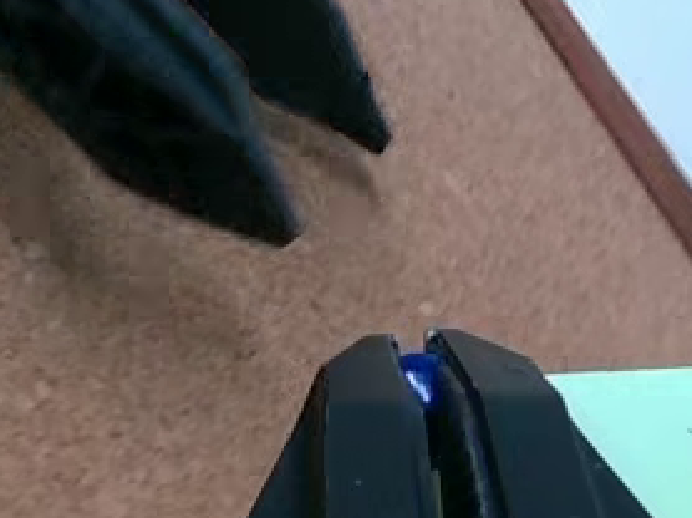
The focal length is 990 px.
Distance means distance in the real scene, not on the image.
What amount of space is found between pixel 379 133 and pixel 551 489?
159 mm

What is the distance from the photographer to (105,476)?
16.3 cm

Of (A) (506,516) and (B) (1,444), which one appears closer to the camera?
(A) (506,516)

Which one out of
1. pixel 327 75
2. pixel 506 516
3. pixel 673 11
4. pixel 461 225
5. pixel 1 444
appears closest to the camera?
pixel 506 516

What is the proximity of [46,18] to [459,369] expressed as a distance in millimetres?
112

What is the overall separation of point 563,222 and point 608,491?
194mm

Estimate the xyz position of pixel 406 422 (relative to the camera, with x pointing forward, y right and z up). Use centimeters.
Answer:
(7.8, 0.5, -1.3)

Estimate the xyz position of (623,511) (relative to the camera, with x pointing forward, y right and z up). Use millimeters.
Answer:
(72, 20, -19)

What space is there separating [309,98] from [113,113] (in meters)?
0.057

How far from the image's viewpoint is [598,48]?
35.3 cm

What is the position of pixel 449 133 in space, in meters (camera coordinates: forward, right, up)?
(0.265, 0.028, 0.034)

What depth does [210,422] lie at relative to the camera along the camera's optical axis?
178 mm

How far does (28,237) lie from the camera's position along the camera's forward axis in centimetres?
18.6

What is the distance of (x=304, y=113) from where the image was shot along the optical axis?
0.729 feet

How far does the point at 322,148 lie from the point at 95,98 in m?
0.078

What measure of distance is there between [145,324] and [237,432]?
1.07 inches

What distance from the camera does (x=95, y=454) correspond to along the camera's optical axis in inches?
6.47

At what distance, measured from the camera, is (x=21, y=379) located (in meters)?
0.167

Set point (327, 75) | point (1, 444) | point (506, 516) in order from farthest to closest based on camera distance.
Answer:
point (327, 75) > point (1, 444) > point (506, 516)

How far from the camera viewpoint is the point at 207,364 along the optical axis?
185 mm

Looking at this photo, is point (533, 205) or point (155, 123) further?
point (533, 205)

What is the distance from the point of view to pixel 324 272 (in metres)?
0.214

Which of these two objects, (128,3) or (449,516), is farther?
(128,3)
